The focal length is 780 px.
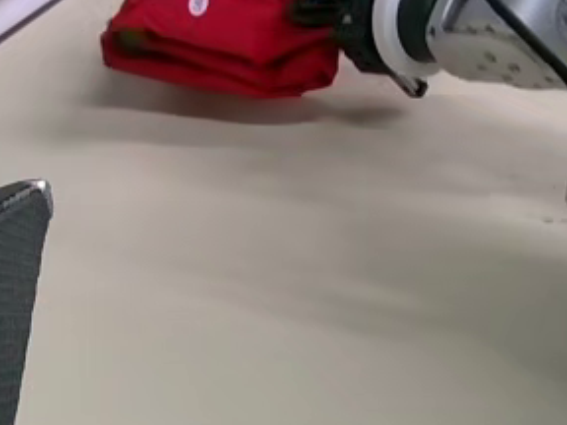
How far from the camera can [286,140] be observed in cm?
46.5

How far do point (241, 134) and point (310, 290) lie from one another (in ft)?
0.49

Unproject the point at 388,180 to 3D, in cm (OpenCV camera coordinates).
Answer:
(5.7, -1.8, 42.3)

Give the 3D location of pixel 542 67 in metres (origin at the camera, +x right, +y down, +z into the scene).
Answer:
(0.116, -0.065, 0.348)

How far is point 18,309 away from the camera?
0.09 metres

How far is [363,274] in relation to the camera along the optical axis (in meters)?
0.36

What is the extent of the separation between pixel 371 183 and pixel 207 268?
10.5 centimetres

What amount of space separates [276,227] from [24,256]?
0.30m

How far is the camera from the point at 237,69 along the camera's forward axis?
44.4 centimetres

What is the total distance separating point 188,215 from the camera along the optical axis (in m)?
0.41

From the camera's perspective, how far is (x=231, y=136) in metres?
0.47

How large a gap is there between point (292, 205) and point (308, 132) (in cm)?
7.5

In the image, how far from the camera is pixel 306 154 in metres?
0.45

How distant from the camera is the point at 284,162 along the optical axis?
0.45 meters

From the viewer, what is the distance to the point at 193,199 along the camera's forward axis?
42.4 cm

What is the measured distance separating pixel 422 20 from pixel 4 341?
331mm

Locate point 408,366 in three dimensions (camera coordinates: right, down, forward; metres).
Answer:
(0.050, 0.061, 0.319)
